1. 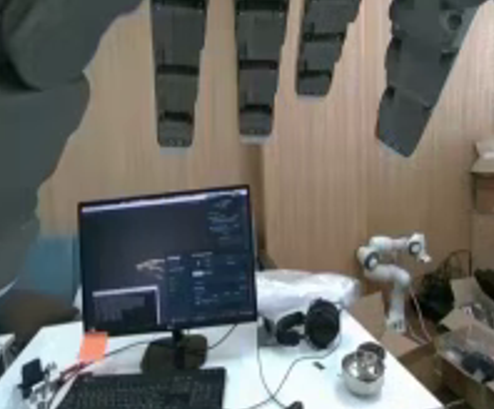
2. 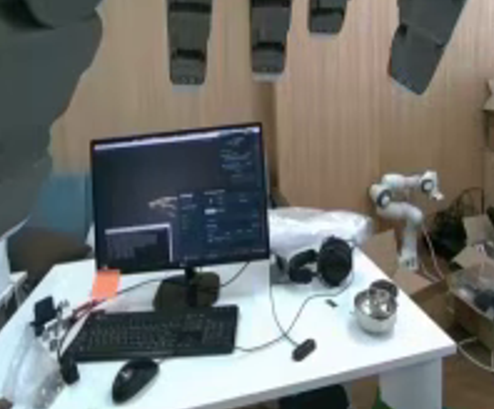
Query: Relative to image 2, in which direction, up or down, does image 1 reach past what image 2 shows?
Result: up
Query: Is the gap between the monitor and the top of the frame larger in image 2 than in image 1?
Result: no
